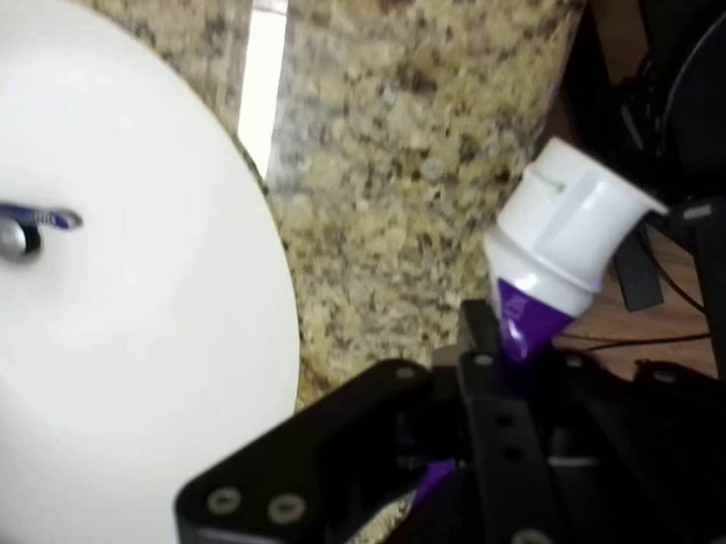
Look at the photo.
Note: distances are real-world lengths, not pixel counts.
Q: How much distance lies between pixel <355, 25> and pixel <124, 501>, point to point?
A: Looks like 13.7 in.
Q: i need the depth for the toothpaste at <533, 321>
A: About 4.8 in from the camera.
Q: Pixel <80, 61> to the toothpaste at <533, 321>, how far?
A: Around 11.1 in.
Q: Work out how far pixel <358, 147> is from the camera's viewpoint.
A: Looks like 11.2 in.
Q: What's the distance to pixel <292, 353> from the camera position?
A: Around 12.9 in.
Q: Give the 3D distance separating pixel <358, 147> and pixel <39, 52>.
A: About 6.8 in apart.
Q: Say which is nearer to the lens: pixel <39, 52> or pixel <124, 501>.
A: Pixel <39, 52>.
